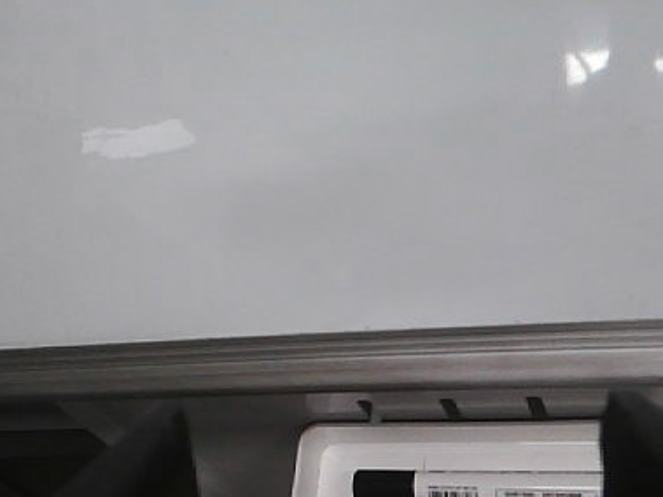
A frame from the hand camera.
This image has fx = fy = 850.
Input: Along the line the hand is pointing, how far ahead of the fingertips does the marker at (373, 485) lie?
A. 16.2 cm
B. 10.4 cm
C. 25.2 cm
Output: C
